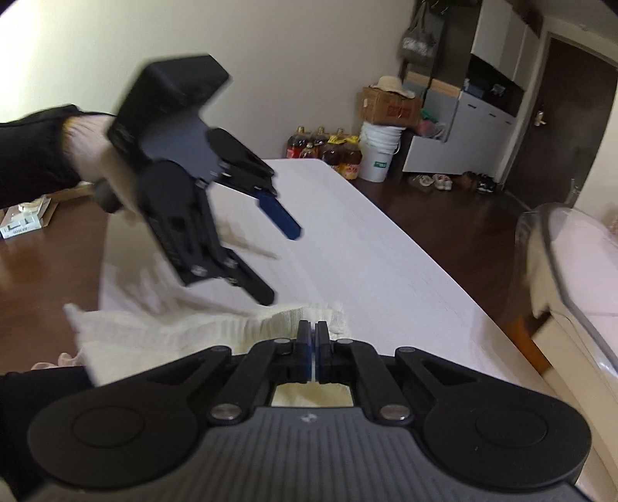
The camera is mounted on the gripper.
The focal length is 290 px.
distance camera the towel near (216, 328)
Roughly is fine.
0.22 meters or so.

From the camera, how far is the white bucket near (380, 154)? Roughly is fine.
Approximately 1.80 meters.

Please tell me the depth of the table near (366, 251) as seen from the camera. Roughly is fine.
I'd say 0.35 meters.

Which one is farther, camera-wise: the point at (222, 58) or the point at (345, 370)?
My answer is the point at (222, 58).

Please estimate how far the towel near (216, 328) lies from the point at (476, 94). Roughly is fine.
2.74 meters or so.

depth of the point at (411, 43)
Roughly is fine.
Roughly 1.48 meters from the viewpoint.

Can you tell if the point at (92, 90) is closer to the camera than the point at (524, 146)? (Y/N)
Y

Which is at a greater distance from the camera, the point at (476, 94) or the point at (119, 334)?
The point at (476, 94) is the farther one.

